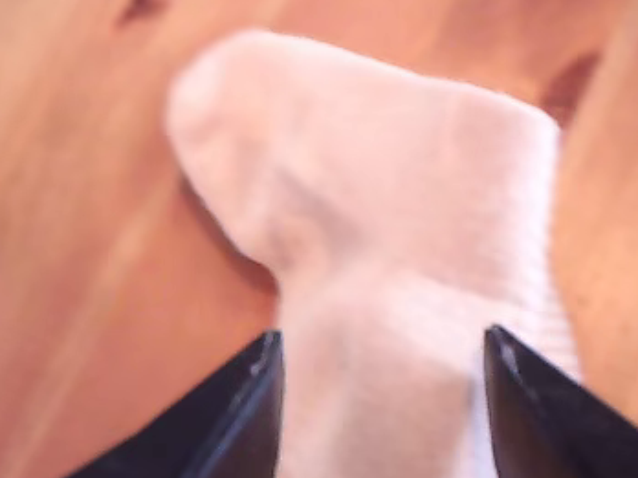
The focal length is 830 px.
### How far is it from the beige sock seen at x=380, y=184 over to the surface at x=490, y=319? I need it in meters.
0.035

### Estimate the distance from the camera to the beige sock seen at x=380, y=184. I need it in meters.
0.157

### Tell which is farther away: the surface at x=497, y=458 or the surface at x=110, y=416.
surface at x=110, y=416

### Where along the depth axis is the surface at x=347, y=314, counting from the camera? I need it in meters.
0.143

